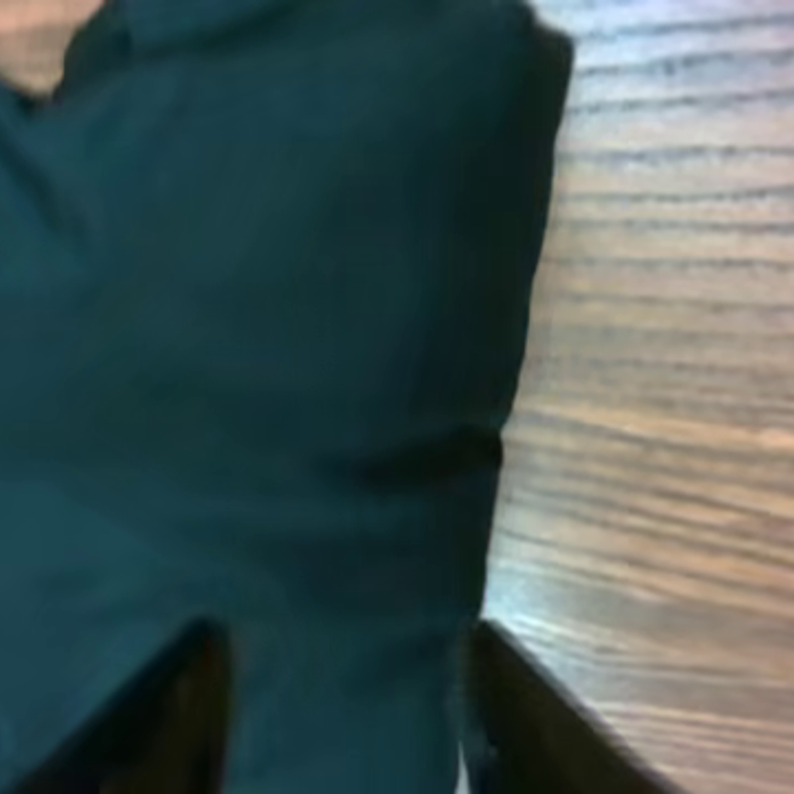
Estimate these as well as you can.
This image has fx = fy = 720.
Operator: how far left or right do the fingers have to go to be in line with the garment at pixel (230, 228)
Robot: 27 millimetres to the left
Operator: If we only count the gripper's forward direction, how far is the garment from the fingertips?
Robot: ~101 millimetres
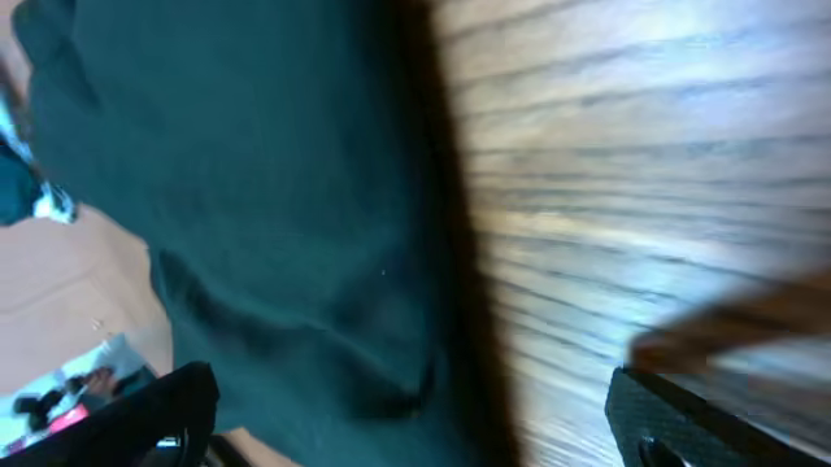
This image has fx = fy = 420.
Operator: how far left or right do the fingers have to go to be in line with the dark cloth at pixel (229, 129)
Robot: 62 millimetres to the left
Operator: If we only count the gripper's forward direction, how far is the dark cloth at pixel (229, 129) from the fingertips?
Robot: ~70 millimetres
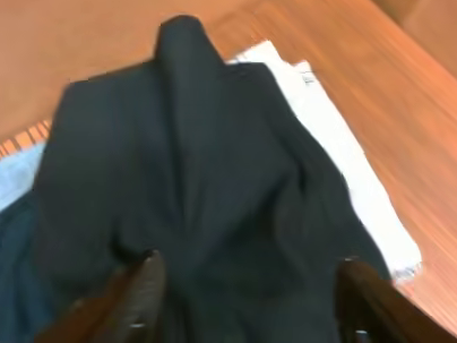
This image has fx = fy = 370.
Operator: how far left or right do the fingers have to go to be in line with the dark cloth at pixel (158, 143)
Robot: 67 millimetres to the left
Operator: If we only count the gripper's forward direction, how far is the dark cloth at pixel (158, 143) from the fingertips?
Robot: ~165 millimetres
